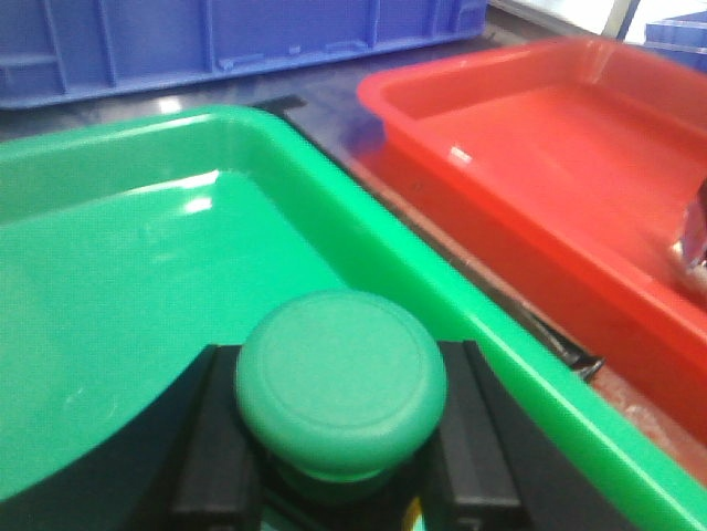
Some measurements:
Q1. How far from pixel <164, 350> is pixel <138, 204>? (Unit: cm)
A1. 9.4 centimetres

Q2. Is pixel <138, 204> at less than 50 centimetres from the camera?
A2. Yep

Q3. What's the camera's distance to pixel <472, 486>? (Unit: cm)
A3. 7.7 centimetres

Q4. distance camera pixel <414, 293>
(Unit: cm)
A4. 20.9 centimetres

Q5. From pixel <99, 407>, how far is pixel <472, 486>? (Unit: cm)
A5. 14.9 centimetres

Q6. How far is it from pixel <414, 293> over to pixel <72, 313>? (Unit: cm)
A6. 13.4 centimetres

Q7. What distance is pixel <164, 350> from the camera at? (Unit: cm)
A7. 20.6 centimetres

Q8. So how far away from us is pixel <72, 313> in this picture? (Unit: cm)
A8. 21.6 centimetres

